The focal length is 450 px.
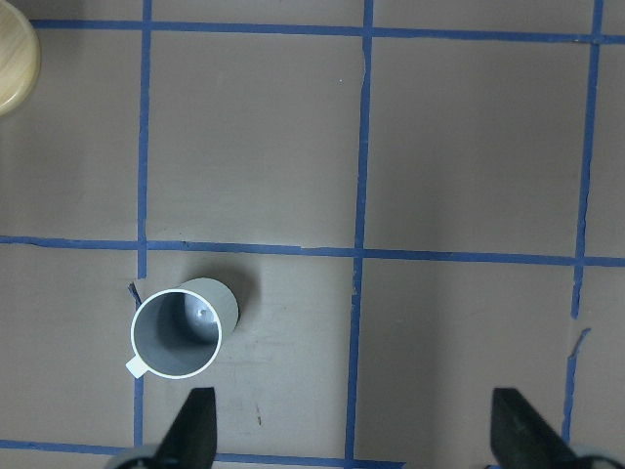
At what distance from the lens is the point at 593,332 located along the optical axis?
0.50 m

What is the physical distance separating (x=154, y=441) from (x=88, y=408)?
0.09 metres

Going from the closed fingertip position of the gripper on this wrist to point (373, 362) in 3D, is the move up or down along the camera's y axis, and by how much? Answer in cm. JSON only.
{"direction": "down", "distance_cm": 8.6}

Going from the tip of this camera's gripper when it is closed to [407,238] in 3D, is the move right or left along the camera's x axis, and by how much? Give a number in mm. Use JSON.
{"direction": "right", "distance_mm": 88}

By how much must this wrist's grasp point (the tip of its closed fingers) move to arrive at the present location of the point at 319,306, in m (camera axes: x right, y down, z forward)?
(-0.008, 0.023, 0.344)

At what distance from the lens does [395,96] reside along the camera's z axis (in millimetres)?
490

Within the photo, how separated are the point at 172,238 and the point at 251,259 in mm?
91

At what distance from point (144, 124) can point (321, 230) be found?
8.98 inches

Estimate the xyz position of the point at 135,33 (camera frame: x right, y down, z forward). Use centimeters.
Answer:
(-19.8, -21.9, 49.3)

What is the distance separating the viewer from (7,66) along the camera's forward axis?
0.48 metres

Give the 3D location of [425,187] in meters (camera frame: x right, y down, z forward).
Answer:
(0.119, -0.051, 0.494)

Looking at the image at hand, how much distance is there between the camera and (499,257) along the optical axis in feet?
1.63

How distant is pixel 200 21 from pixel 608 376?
59.6cm

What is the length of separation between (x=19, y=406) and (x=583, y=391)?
64.2 centimetres

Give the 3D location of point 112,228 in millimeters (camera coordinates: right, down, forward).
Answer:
(-228, -6, 506)

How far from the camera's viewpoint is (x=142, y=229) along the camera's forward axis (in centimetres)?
50.5

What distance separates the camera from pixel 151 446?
51.7 centimetres

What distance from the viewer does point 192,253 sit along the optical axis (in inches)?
19.90

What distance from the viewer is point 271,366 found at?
1.672 feet

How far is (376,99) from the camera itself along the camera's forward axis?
49.0 cm

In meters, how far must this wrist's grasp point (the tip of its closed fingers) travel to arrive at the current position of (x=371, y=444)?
0.40

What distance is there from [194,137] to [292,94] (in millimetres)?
117
